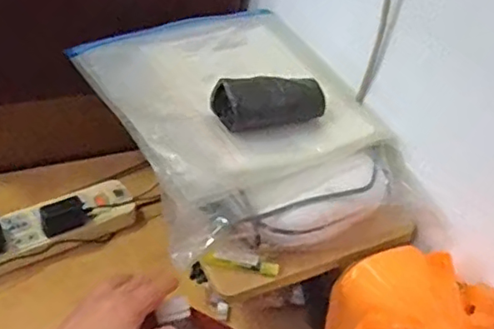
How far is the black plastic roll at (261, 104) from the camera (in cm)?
58.7
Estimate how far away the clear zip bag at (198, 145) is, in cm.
65.8
